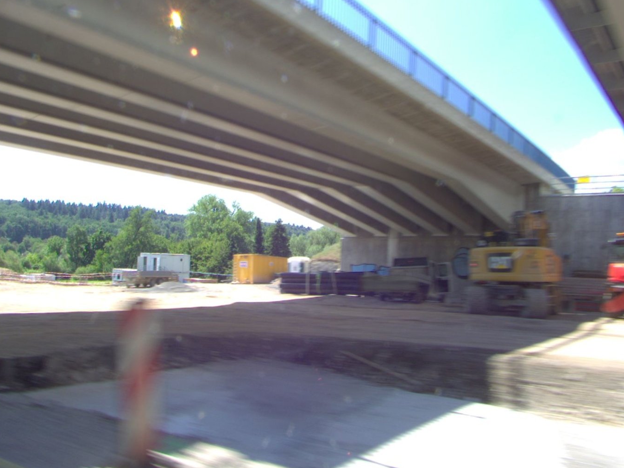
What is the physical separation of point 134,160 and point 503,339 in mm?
15478

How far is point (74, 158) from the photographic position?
1723cm

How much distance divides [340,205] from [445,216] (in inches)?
230

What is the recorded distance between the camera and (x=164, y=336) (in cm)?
958

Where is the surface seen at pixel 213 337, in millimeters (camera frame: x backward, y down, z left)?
(-10078, 2257, 2230)

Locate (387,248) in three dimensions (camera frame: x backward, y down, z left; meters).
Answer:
(-30.45, 0.94, -4.88)

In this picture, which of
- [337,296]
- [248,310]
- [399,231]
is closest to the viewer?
[248,310]

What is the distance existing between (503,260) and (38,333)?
15.1 metres

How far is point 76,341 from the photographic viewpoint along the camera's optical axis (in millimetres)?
8269

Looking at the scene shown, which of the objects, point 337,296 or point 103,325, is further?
point 337,296

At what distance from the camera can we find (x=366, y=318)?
16.4 metres

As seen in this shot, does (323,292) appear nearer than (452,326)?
No

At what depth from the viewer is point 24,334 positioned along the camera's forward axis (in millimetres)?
8855

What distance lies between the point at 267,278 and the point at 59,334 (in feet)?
109

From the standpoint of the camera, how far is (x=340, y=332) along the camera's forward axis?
12158mm

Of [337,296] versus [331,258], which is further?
[331,258]

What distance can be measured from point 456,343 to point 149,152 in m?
12.9

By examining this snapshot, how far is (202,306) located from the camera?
19.7 metres

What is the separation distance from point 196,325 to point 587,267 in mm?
22430

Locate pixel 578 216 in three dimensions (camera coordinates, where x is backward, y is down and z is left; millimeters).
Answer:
(-26167, -889, -14338)

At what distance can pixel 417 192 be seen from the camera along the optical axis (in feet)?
72.7

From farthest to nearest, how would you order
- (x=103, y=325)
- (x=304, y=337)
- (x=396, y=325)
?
1. (x=396, y=325)
2. (x=103, y=325)
3. (x=304, y=337)

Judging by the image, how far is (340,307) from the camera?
2010 cm
